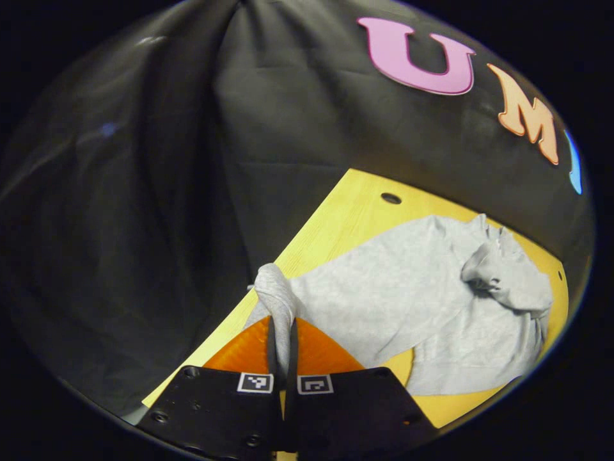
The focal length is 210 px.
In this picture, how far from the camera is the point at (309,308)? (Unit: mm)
Somewhere near 223 millimetres.

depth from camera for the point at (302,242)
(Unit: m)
I'd say 0.337 metres.

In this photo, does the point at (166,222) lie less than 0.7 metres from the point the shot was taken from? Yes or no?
Yes

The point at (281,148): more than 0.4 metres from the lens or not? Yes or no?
Yes

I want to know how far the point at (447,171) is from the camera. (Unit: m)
The camera is 0.460 metres from the point at (447,171).

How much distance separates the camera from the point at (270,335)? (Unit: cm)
About 10.8 centimetres from the camera.

